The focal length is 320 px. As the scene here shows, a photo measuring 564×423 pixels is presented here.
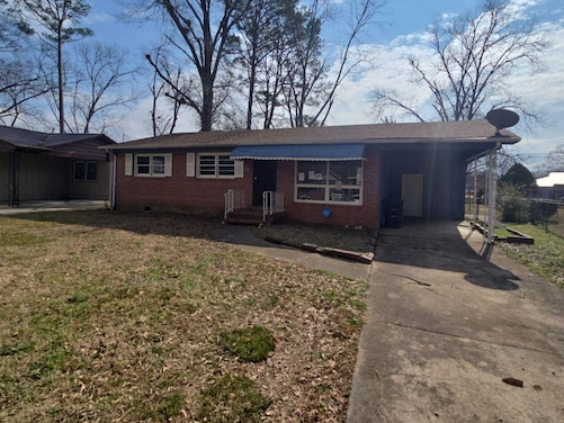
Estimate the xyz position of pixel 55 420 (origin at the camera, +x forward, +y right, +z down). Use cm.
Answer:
(244, -158, 146)

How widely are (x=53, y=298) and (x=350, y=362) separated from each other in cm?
389

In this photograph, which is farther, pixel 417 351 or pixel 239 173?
pixel 239 173

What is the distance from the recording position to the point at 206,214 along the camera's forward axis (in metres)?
13.2

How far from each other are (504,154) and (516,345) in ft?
89.1

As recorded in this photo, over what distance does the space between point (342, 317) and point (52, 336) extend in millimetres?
3222

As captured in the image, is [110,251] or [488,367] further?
[110,251]

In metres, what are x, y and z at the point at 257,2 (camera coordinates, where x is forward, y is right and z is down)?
(22.84, -1.79, -15.37)

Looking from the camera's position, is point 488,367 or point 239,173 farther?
point 239,173

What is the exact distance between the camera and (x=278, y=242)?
8723mm

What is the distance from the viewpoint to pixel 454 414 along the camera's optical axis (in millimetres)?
2528

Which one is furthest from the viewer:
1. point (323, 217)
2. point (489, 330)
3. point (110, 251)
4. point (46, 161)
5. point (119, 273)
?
point (46, 161)

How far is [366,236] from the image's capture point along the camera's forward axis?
31.0 ft

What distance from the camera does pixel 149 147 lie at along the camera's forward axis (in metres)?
13.8

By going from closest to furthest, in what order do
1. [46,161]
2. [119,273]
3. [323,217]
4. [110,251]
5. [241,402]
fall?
1. [241,402]
2. [119,273]
3. [110,251]
4. [323,217]
5. [46,161]

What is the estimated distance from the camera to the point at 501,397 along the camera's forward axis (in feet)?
8.93

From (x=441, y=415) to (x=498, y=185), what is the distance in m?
19.2

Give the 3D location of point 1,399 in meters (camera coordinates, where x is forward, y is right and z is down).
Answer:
(2.63, -2.11, 1.41)

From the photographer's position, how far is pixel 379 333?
3.86m

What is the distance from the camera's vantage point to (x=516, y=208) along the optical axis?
1443 cm

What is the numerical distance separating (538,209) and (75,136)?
2608 cm

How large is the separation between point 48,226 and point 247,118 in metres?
19.3

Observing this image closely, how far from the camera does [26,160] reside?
59.8 feet
